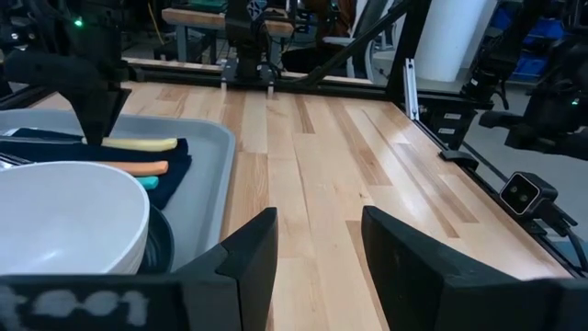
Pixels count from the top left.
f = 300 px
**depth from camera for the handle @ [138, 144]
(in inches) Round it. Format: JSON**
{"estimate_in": 15}

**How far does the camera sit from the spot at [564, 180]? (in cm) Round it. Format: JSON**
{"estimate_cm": 218}

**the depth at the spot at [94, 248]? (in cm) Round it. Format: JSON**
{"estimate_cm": 24}

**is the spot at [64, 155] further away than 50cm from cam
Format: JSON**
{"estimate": false}

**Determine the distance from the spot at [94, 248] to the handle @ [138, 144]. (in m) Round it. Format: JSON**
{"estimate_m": 0.18}

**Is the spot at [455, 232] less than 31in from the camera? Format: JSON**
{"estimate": true}

